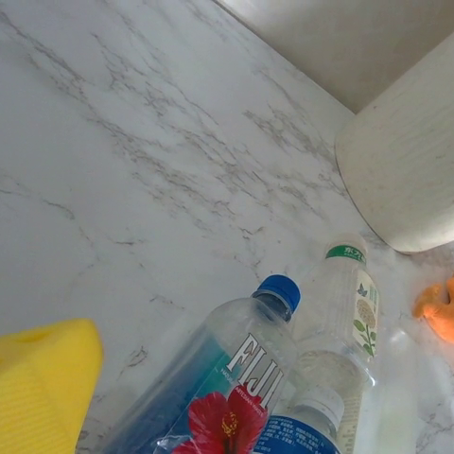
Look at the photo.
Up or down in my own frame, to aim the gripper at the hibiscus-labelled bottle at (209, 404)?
Down.
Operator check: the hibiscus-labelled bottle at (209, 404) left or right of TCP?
Left.
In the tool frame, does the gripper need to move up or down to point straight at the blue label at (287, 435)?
Down.
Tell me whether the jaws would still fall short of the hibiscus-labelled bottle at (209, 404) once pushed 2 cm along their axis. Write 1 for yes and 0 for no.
1
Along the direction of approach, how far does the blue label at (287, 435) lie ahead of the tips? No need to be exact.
5 cm.
